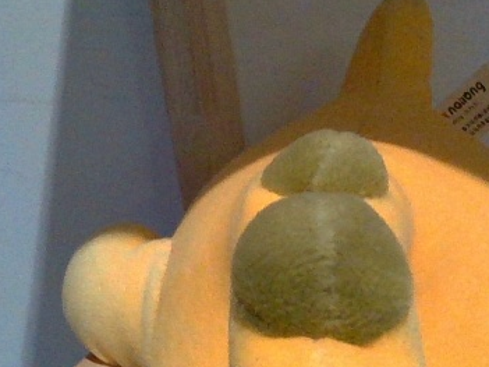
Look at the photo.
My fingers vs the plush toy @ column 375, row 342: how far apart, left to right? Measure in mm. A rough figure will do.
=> right: 6
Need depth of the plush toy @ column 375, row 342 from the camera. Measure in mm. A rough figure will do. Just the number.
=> 68
